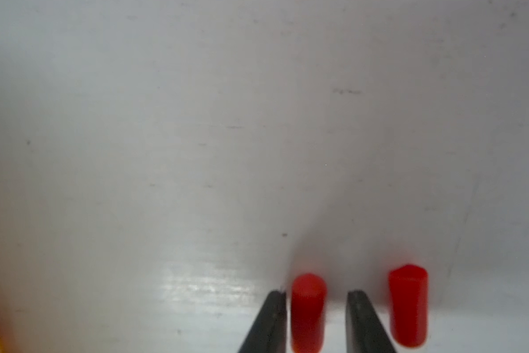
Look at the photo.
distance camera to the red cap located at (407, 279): 0.096 meters
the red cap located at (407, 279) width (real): 0.012 meters
